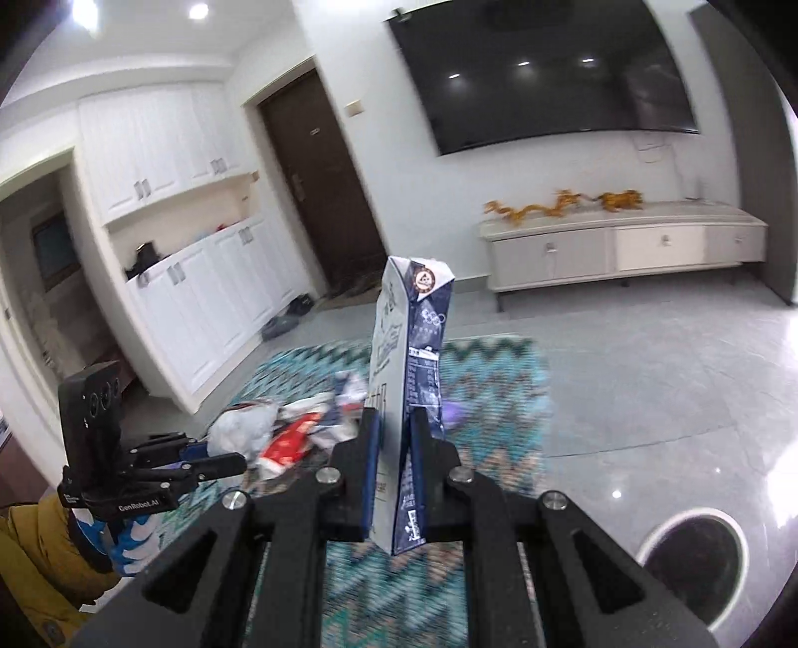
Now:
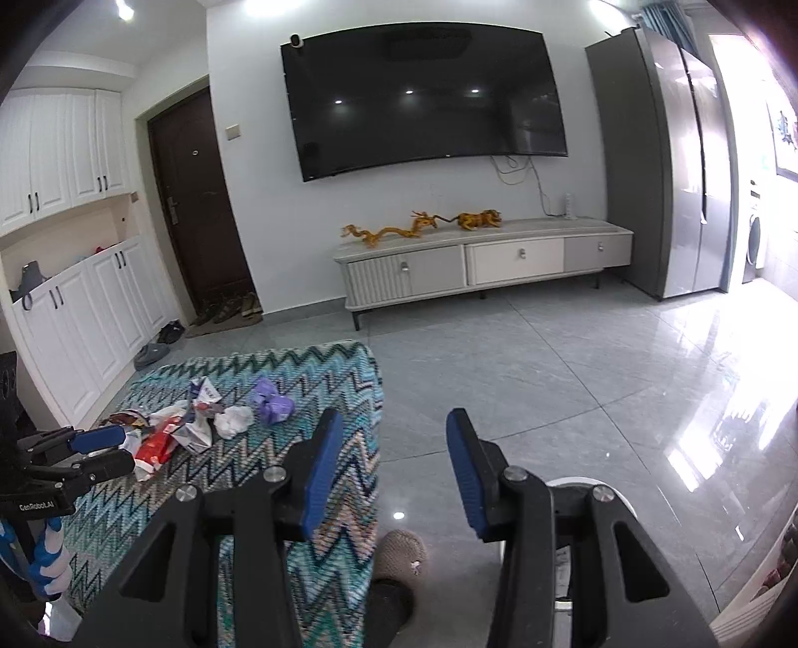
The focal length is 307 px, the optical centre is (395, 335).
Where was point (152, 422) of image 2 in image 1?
[285, 415]
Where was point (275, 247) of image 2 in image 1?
[412, 223]
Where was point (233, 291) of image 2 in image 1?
[366, 266]
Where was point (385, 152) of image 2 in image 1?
[520, 125]
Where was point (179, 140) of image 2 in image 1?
[295, 121]
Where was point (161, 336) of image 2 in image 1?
[290, 308]
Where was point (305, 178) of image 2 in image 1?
[441, 152]
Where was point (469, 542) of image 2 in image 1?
hidden
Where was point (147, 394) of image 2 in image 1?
[278, 378]
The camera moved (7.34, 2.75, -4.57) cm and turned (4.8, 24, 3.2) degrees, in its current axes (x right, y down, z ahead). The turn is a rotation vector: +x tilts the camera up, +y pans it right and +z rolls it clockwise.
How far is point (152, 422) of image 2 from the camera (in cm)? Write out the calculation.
Same point in image 1: (285, 415)
Lens distortion: too large to triangulate
Depth by eye ≈ 37.8 cm
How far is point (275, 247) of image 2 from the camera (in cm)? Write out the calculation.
Same point in image 1: (412, 223)
Lens distortion: too large to triangulate
Depth by eye ≈ 163.9 cm
